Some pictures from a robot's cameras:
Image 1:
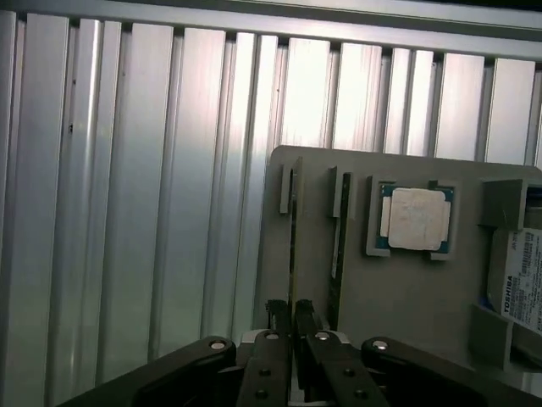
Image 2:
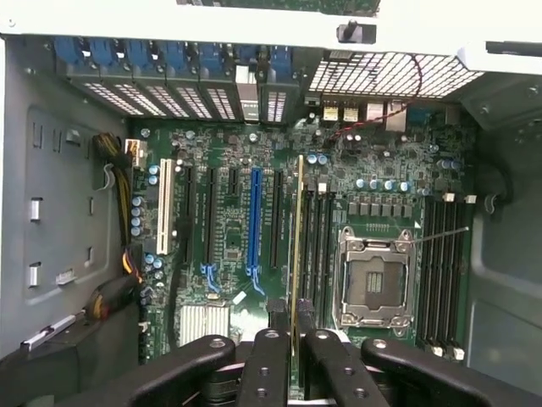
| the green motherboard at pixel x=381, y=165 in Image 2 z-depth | 31.7 cm |
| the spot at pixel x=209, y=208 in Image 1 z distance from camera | 25.5 cm |
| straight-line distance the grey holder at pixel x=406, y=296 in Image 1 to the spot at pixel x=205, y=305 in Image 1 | 15.3 cm |
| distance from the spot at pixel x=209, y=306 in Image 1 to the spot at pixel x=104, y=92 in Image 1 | 18.4 cm |
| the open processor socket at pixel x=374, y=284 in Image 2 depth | 31.7 cm |
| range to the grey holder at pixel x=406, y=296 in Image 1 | 25.1 cm |
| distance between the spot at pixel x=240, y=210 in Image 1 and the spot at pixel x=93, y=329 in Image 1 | 14.6 cm |
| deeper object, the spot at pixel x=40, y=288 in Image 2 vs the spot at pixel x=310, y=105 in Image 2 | the spot at pixel x=310, y=105 in Image 2 |
